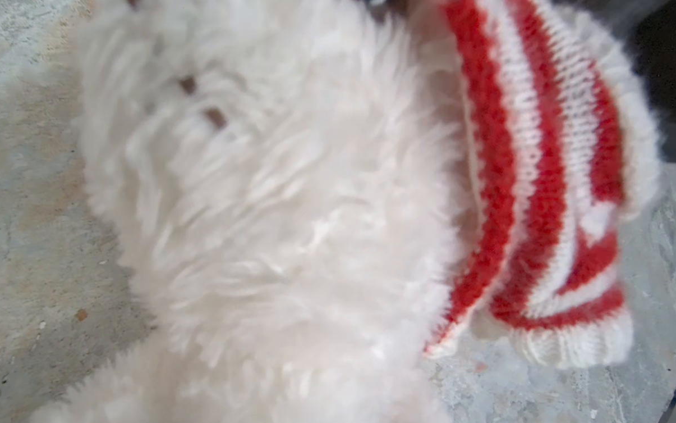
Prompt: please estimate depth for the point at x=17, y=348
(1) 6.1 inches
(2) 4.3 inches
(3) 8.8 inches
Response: 2

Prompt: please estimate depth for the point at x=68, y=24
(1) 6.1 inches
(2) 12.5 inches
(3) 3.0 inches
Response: 1

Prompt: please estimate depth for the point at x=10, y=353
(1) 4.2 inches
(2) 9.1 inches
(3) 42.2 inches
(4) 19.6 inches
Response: 1

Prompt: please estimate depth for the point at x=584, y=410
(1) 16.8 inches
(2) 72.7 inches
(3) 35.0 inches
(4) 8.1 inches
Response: 4

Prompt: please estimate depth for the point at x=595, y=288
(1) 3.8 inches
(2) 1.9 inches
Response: 1

